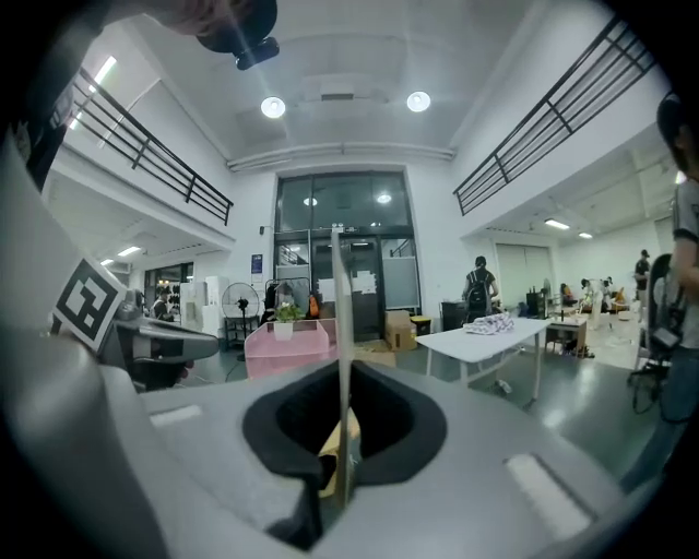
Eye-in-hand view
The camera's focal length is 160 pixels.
measured depth of the spot at (437, 212) (meters) = 3.70
measured depth of the spot at (383, 134) (meters) = 3.42
range to the spot at (378, 188) (meters) = 4.15
